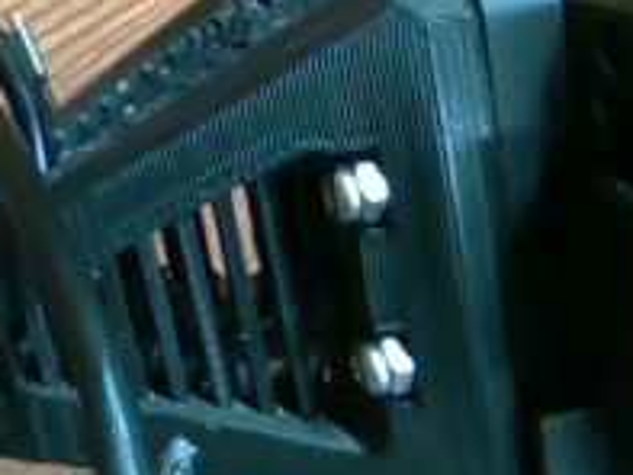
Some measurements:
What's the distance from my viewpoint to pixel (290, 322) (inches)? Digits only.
4.8
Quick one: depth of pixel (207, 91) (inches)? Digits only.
4.4
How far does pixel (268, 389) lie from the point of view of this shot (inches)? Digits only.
4.9
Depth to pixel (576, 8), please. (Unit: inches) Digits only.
4.4
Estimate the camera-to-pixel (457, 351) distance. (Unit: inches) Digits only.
4.5
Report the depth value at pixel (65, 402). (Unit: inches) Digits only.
4.6
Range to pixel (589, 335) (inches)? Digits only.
4.5
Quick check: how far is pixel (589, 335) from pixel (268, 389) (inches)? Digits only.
1.4
